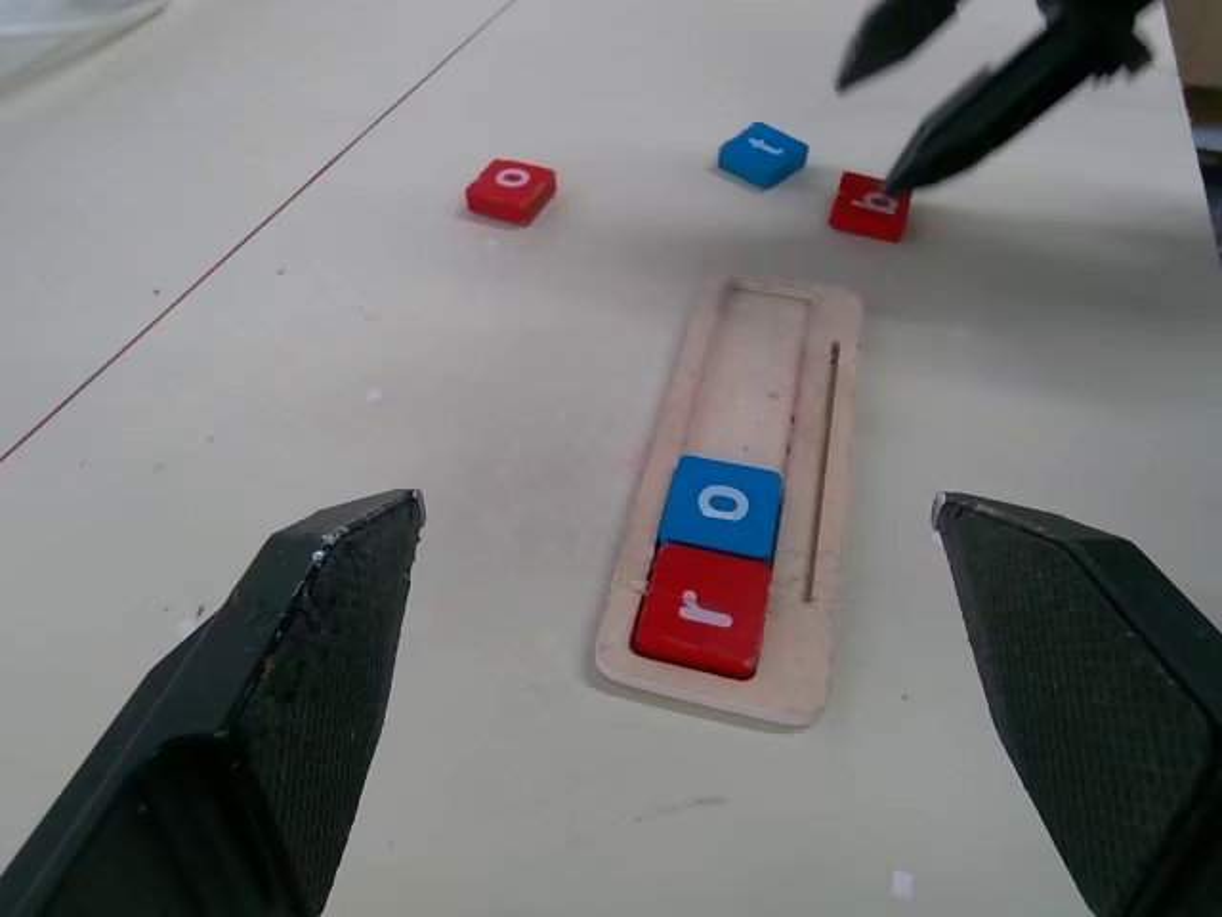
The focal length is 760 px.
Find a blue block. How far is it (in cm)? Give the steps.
Pixel: (722, 507)
Endpoints: (669, 498), (778, 516)
Apparent span = √((778 - 669)² + (516 - 498)²) = 110 px
Real span ≈ 3.0 cm
Depth = focal length × real span / apparent span = 760 × 3.0 / 110 = 20.7 cm
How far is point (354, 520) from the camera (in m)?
0.081
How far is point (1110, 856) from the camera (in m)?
0.067
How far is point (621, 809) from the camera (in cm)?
16.1
